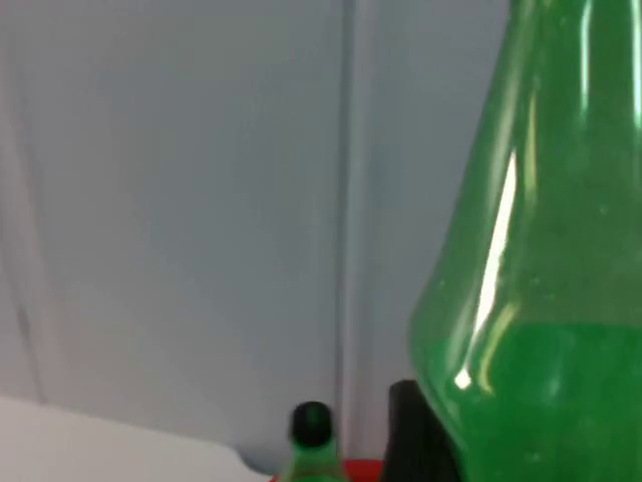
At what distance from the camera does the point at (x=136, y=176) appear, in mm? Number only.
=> 605
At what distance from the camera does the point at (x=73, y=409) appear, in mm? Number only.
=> 792
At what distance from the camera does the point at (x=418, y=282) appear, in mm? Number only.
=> 549
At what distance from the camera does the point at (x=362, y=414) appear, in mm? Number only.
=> 632
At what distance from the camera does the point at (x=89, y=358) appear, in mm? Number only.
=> 741
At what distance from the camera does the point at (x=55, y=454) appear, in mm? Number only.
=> 736
